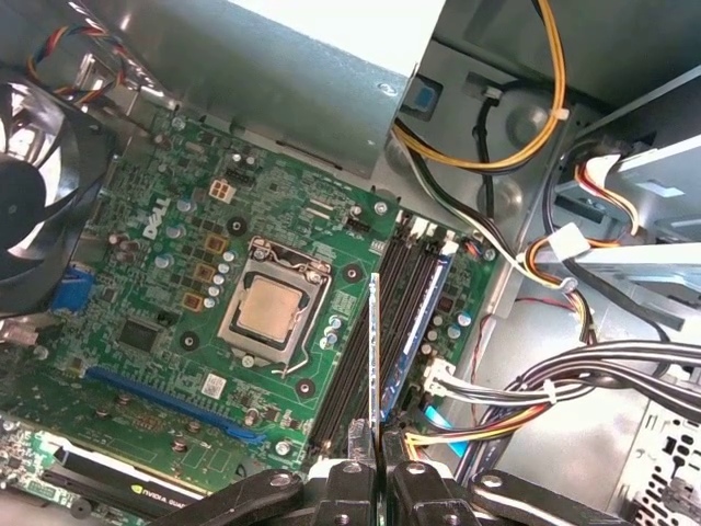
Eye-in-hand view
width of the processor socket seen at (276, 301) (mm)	50
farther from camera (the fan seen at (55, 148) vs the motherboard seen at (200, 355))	motherboard
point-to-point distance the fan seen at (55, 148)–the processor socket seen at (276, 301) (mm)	132
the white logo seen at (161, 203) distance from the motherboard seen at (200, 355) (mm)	95
